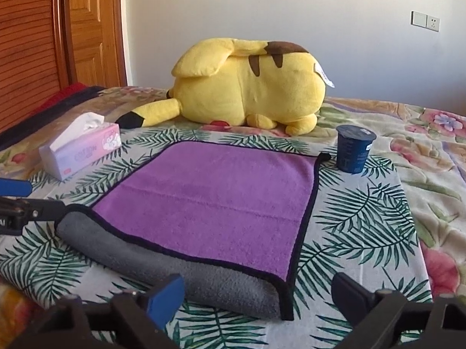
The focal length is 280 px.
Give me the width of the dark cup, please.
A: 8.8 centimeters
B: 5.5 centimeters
B
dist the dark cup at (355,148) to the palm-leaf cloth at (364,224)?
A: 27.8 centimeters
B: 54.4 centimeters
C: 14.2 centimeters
C
